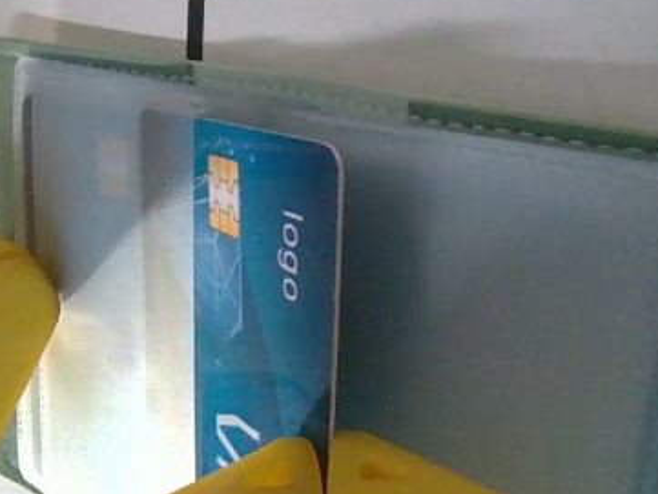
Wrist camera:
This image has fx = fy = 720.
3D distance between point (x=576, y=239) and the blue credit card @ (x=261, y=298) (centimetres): 4.1
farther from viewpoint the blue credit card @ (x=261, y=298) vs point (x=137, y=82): point (x=137, y=82)
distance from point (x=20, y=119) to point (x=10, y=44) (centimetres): 2.3
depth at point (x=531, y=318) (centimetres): 9.2
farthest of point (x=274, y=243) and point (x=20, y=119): point (x=20, y=119)
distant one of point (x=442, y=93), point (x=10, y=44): point (x=10, y=44)
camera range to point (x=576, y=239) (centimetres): 8.7
